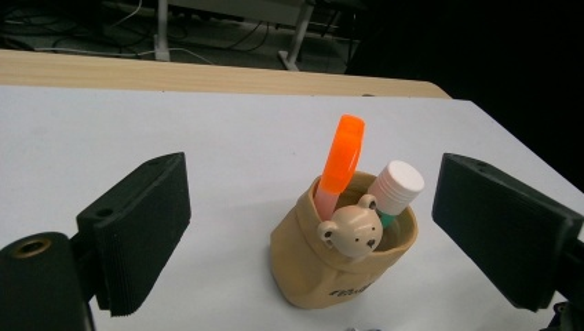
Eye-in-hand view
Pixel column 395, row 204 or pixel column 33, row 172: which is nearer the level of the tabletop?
Pixel column 33, row 172
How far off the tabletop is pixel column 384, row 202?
~0.09 m
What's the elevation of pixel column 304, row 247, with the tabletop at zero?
~0.06 m
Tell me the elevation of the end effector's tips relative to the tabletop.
~0.14 m
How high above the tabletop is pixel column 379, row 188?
~0.09 m
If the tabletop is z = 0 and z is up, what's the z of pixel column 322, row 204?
~0.08 m
